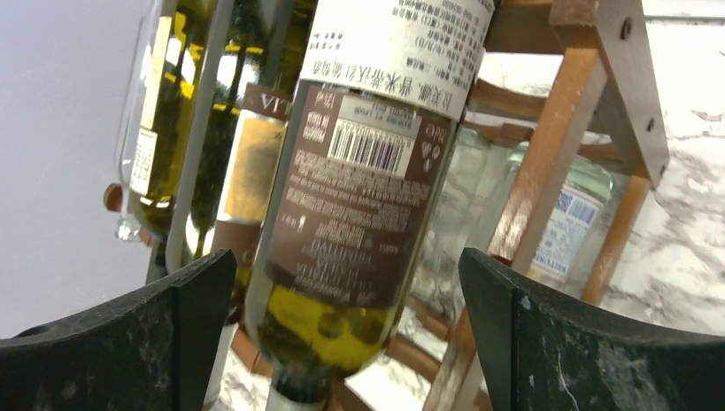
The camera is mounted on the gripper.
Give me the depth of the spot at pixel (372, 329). 156 mm
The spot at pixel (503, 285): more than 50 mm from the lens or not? Yes
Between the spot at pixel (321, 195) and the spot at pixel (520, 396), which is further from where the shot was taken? The spot at pixel (321, 195)
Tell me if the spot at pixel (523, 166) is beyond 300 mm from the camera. No
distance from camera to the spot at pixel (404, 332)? 453 mm
